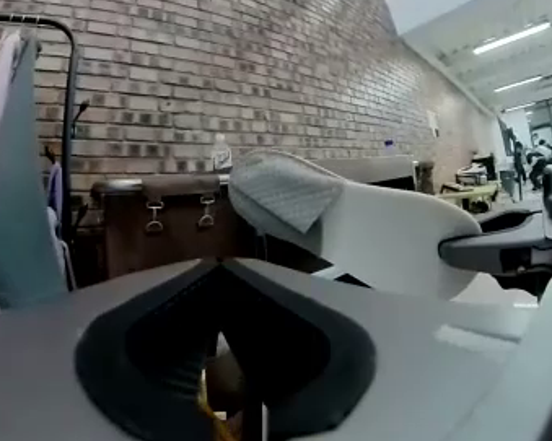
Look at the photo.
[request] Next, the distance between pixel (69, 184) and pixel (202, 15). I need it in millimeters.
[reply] 965 millimeters
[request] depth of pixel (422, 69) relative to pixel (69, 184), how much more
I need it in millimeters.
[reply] 2273 millimeters
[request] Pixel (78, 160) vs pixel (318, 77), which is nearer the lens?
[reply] pixel (78, 160)
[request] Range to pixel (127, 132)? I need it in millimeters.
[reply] 718 millimeters
